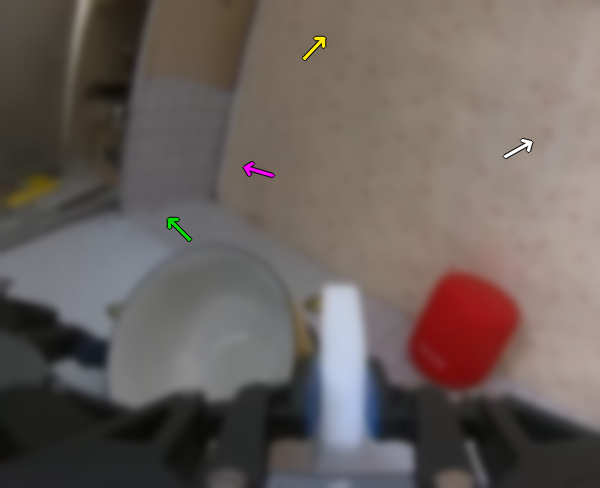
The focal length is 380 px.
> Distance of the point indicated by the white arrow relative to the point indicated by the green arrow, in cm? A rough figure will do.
About 40 cm
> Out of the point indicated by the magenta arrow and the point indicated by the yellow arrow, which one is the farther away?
The point indicated by the magenta arrow
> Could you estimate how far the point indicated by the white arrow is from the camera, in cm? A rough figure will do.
About 27 cm
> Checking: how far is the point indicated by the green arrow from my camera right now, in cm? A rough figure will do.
About 45 cm
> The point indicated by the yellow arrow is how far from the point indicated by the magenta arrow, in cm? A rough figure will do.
About 19 cm
